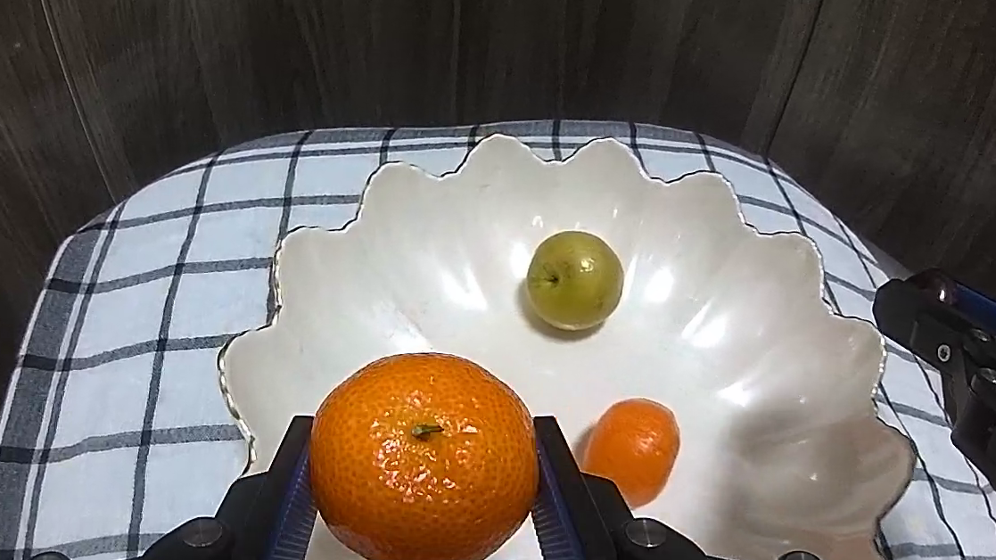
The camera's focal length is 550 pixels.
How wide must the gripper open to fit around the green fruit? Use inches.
1.8 inches
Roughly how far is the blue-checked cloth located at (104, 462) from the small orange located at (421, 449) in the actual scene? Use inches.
8.2 inches
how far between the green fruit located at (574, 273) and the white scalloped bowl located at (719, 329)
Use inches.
3.7 inches
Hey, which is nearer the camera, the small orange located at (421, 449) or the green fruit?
The small orange
